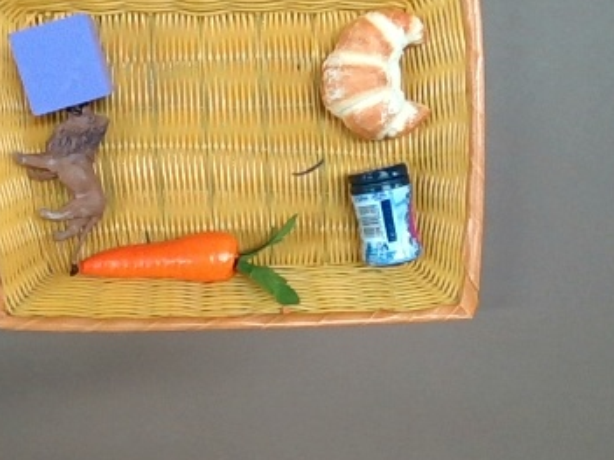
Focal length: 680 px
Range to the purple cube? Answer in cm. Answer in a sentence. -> By my estimate, the purple cube is 48.7 cm from the camera.
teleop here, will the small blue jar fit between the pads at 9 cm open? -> Yes
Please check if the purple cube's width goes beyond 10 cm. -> No
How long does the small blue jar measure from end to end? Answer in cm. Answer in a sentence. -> A ruler laid along the small blue jar would read about 7.8 cm.
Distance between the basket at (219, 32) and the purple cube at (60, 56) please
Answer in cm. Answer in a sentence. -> The distance separating the basket at (219, 32) and the purple cube at (60, 56) is roughly 13.8 cm.
